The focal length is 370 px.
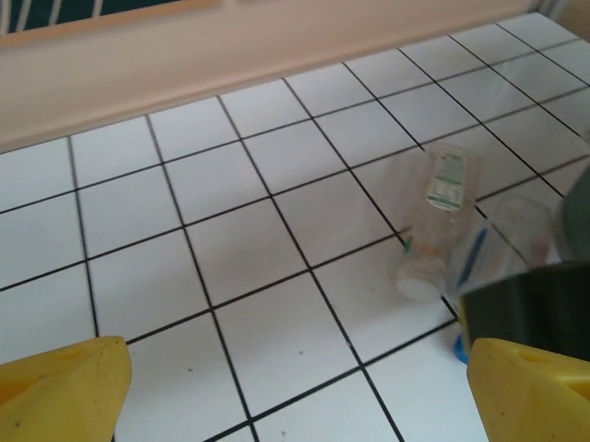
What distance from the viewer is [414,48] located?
0.578m

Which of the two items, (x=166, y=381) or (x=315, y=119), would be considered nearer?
(x=166, y=381)

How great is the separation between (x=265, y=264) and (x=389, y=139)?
23.2 cm

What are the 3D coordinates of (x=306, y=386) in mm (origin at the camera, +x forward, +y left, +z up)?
(295, -11, -133)

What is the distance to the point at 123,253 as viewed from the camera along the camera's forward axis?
1.200ft

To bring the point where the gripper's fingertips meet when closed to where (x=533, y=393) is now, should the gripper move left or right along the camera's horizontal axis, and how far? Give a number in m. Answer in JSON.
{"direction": "right", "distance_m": 0.045}

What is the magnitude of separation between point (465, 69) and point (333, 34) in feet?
0.679

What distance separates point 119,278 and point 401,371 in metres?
0.271

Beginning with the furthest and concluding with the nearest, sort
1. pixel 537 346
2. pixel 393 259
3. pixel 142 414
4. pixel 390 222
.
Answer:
pixel 390 222
pixel 393 259
pixel 142 414
pixel 537 346

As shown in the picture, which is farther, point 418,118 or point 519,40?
point 519,40

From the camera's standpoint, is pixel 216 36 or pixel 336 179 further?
pixel 216 36

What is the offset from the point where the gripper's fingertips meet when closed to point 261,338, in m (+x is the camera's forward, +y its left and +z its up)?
(0.223, 0.029, -0.066)

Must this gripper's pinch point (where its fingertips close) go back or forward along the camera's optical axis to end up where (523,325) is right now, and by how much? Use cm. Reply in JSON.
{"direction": "forward", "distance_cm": 5.8}

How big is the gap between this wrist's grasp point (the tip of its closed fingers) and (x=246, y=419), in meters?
0.225

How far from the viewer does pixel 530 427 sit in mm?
71

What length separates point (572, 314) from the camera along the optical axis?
0.459 ft

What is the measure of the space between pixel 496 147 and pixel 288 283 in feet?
1.040

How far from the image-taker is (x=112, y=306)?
0.334 meters

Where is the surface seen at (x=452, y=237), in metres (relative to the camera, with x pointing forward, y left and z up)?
(0.334, -0.146, -0.013)

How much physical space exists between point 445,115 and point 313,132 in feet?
0.594

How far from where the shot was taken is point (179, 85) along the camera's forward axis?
0.514 metres

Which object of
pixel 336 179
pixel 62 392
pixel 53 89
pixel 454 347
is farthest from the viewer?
pixel 53 89

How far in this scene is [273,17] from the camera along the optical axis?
500mm

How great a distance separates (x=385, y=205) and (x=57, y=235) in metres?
0.350

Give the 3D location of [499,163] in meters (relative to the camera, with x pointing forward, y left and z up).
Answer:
(0.436, -0.248, 0.072)

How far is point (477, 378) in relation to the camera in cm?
9.0

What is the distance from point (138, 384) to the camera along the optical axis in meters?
0.296
